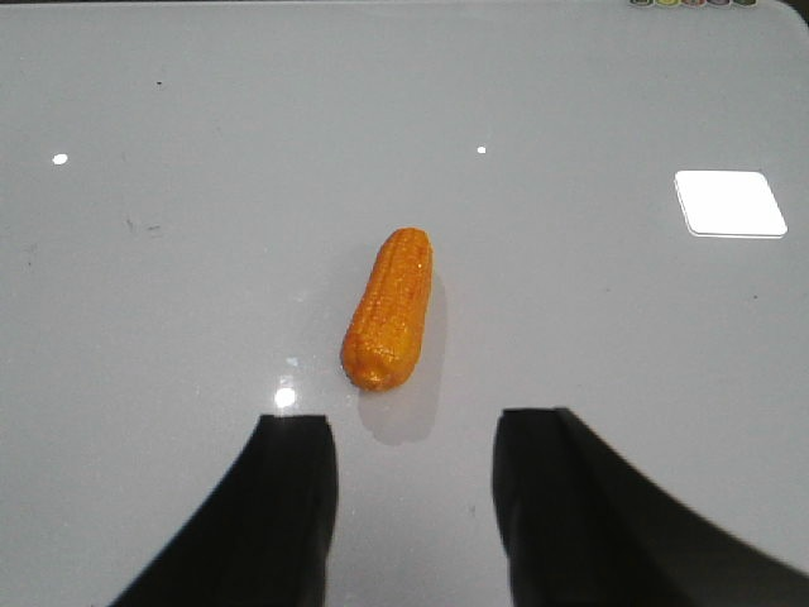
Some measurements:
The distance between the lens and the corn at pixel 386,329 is 37.1 centimetres.
